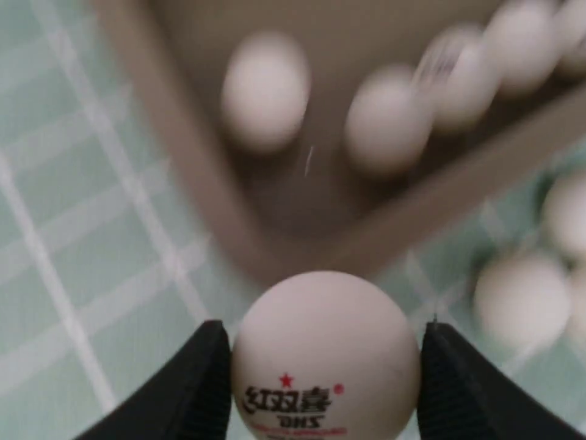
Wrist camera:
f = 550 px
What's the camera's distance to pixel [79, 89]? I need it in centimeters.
25.9
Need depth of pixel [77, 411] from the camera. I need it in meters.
0.221
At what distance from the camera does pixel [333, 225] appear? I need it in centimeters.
24.3
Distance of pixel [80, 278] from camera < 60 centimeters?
yes
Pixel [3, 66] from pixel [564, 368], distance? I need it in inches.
11.3
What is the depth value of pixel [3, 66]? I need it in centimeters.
25.8
